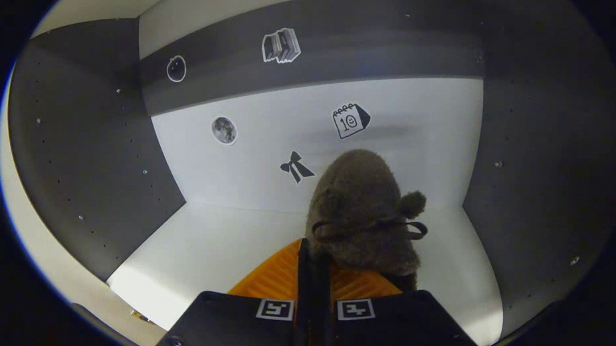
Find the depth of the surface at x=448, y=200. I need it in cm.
It's 24.6 cm away.

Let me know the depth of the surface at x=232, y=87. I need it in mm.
It's 229 mm away.

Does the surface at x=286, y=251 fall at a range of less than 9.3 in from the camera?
yes

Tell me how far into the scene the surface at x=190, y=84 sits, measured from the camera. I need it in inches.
It's roughly 9.3 in from the lens.

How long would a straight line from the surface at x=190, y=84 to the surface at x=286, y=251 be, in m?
0.267 m

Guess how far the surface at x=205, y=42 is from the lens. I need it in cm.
Roughly 20.0 cm.

